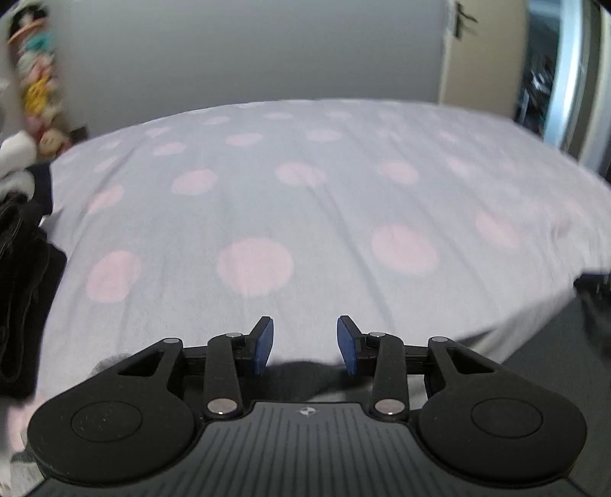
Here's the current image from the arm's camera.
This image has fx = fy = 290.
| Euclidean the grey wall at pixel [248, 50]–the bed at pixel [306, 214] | 57 in |
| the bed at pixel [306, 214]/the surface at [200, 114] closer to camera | the bed at pixel [306, 214] |
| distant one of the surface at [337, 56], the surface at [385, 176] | the surface at [337, 56] |
